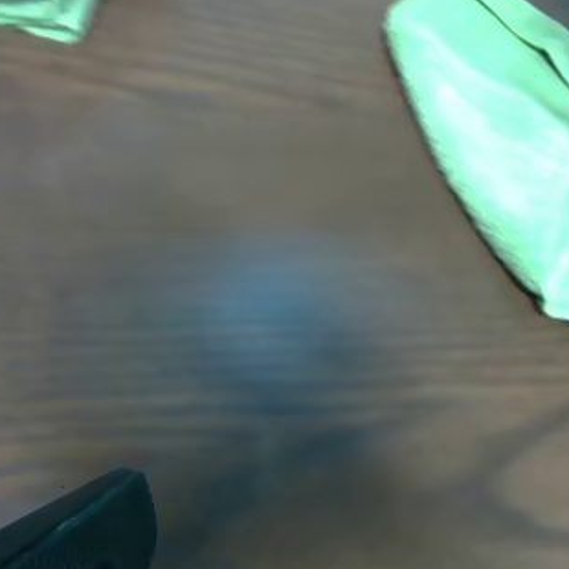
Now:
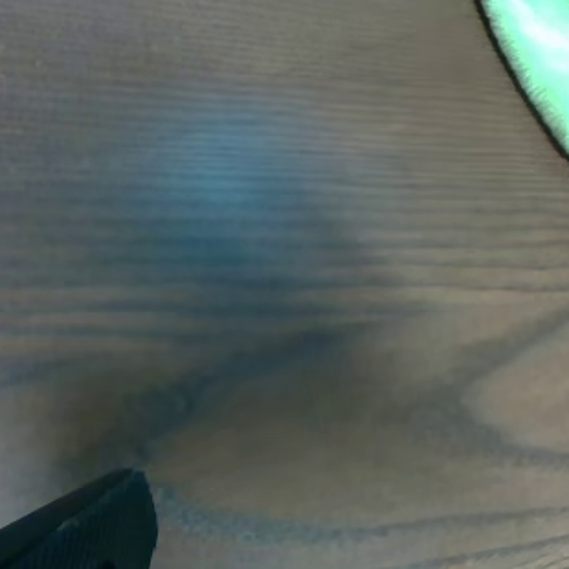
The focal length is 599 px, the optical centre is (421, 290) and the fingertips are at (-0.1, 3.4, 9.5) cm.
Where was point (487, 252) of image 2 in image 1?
[499, 351]
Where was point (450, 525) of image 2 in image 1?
out of view
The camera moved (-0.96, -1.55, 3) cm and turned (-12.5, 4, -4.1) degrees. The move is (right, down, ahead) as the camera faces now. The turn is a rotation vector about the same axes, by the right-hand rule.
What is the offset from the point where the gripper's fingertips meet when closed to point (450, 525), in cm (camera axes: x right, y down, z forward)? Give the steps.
Same point in image 1: out of view, so can't triangulate
Depth by eye ≈ 20.9 cm
Right of the camera = (x − centre x) × depth ÷ focal length = (450 − 421) × 20.9 ÷ 599 = 1.0 cm
Down from the camera = (y − centre y) × depth ÷ focal length = (525 − 290) × 20.9 ÷ 599 = 8.2 cm
Offset = (right, down, depth) − fingertips = (1.0, 8.2, 20.9) − (-0.1, 3.4, 9.5) = (1.1, 4.8, 11.4) cm
Between the fingers? no
